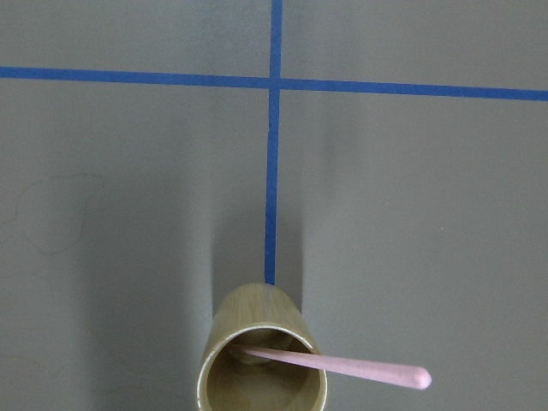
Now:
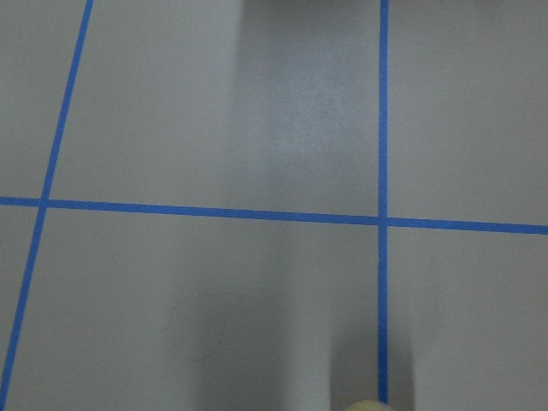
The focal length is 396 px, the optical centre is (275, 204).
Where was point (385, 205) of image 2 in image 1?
[278, 64]
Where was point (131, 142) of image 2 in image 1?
out of view
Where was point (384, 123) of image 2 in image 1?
out of view
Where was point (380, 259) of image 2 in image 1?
[270, 128]
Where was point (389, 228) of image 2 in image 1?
[282, 91]
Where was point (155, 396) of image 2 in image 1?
[8, 296]
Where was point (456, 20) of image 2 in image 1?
out of view
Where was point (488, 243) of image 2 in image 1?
[392, 108]
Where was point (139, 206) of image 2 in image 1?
out of view
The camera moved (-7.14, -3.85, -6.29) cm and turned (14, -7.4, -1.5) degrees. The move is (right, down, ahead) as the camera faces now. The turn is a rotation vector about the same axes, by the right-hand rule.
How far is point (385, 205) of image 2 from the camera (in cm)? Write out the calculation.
Same point in image 1: (278, 64)
Lens distortion: small
With the camera's turn undone = (278, 64) rotated by (-14, 7.4, 1.5) degrees = (330, 166)
Shift in x = 330 - 385 = -55 px
Pixels from centre = 330 - 275 = 55 px
Depth = (focal length * move right - pixels from centre * move ahead) / shift = (396 * (-7.14) - 55 * (-6.29)) / (-55) = (-2827.44 - (-345.95)) / (-55) = -2481.49 / (-55) = 45.1 cm
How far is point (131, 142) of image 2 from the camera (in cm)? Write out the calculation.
Same point in image 1: out of view, so can't triangulate
Depth ≈ 48.8 cm
